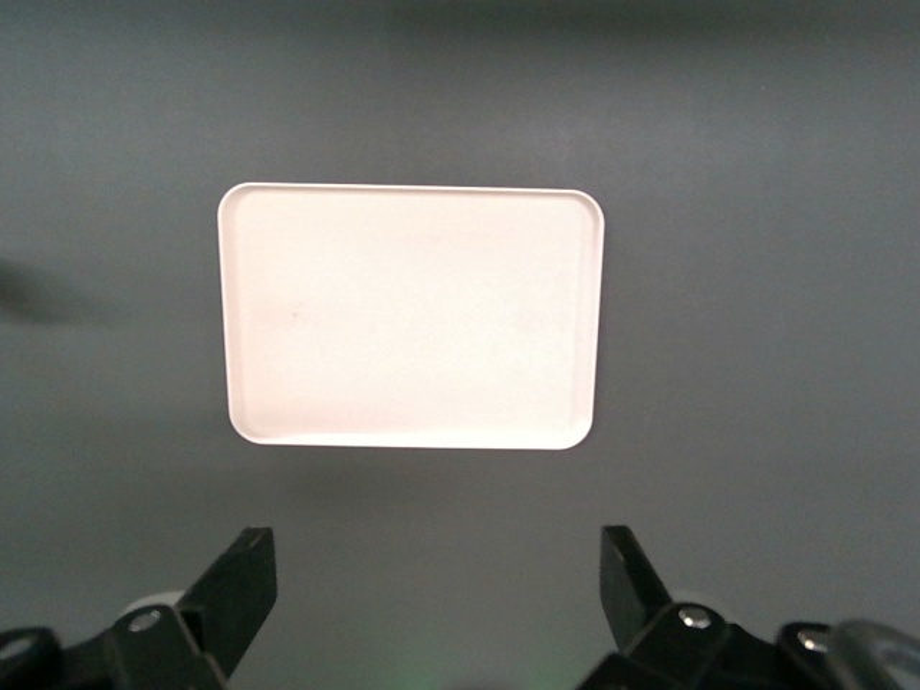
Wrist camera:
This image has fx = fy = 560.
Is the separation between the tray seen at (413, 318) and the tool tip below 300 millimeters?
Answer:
no
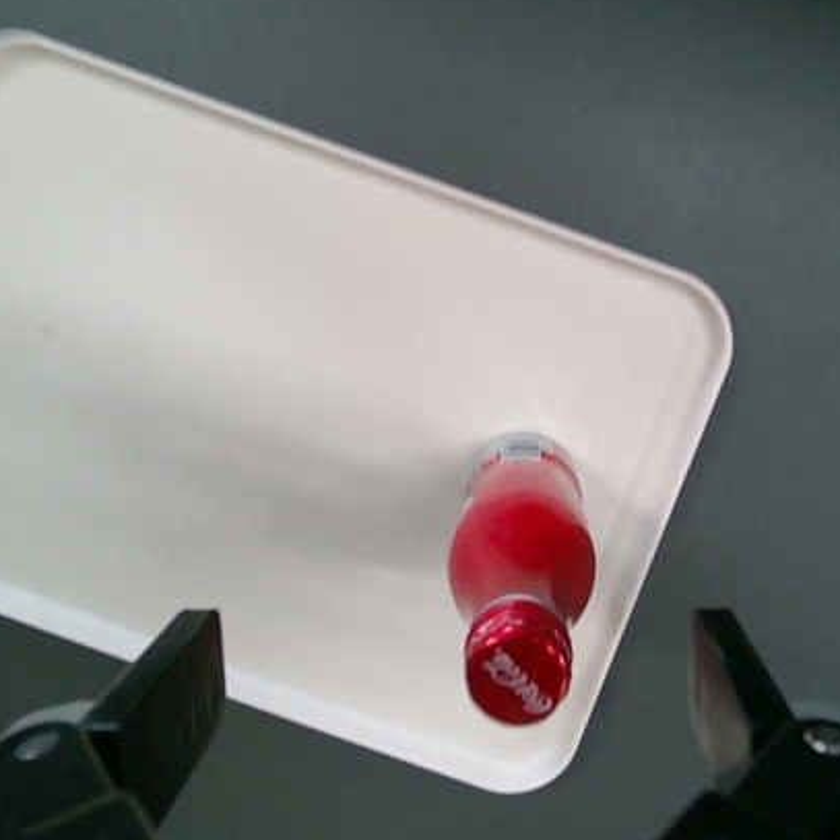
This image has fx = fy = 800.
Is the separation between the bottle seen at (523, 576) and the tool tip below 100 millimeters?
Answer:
yes
